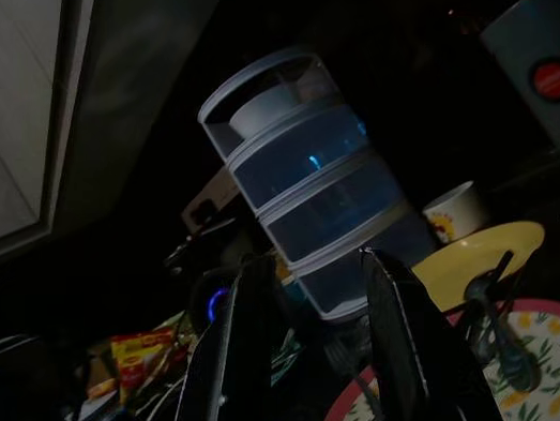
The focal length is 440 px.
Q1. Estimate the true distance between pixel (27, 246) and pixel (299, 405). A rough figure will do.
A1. 1110 millimetres

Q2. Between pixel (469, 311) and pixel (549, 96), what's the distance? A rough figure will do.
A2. 217 millimetres

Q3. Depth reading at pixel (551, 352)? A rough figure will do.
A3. 279 millimetres

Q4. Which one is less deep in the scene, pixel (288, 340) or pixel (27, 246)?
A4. pixel (288, 340)

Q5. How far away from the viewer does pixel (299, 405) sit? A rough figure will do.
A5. 477 millimetres

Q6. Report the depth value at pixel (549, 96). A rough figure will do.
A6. 398 millimetres

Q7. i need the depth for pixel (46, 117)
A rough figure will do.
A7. 875 millimetres

